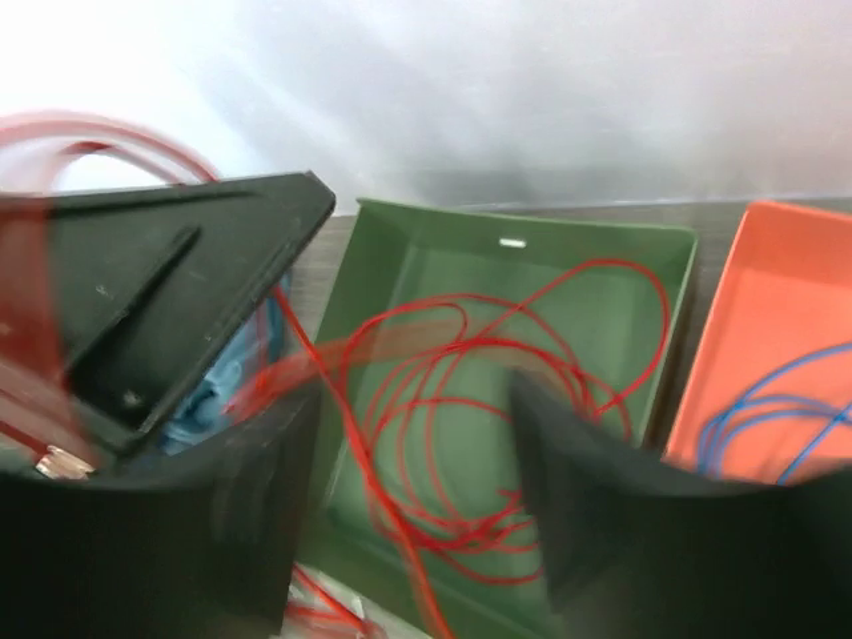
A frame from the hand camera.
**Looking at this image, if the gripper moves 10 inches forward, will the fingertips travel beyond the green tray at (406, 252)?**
yes

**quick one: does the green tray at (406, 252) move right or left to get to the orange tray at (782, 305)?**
right

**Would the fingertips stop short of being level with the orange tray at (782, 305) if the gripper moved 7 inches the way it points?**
no

